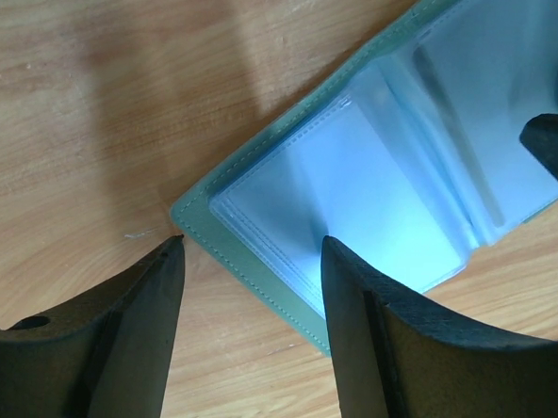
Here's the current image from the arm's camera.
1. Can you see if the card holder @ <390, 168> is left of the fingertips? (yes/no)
no
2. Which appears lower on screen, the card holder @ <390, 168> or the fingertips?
the fingertips
